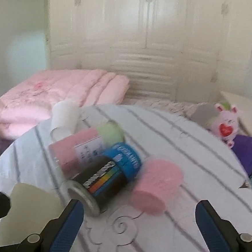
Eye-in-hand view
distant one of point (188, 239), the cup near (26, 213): point (188, 239)
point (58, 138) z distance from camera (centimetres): 37
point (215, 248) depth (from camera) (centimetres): 7
